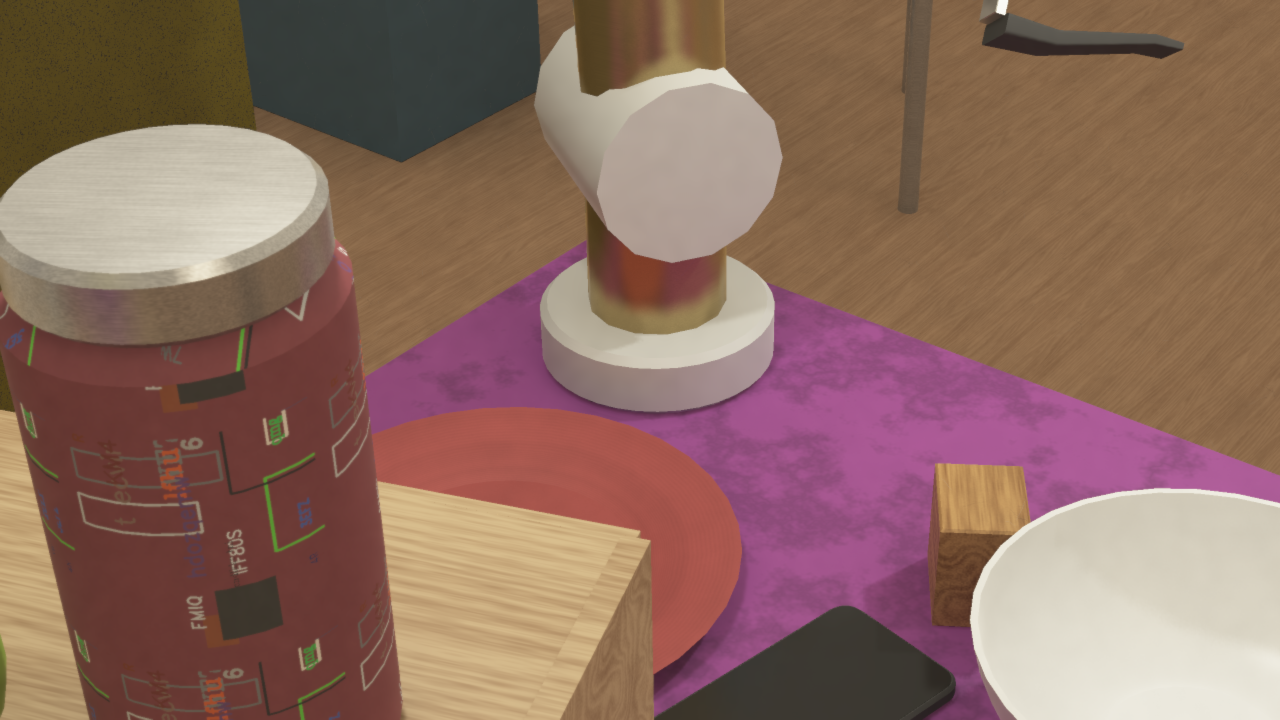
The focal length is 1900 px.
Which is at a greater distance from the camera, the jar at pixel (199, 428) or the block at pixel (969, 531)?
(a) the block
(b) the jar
(a)
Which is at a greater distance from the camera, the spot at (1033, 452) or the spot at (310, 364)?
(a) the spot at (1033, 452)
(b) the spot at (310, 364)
(a)
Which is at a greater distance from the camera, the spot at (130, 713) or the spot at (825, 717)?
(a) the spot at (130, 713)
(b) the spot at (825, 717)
(b)
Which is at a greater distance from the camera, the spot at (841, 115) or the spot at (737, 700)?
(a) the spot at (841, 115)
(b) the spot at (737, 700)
(a)
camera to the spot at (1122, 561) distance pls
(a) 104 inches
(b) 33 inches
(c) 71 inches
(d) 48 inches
(b)
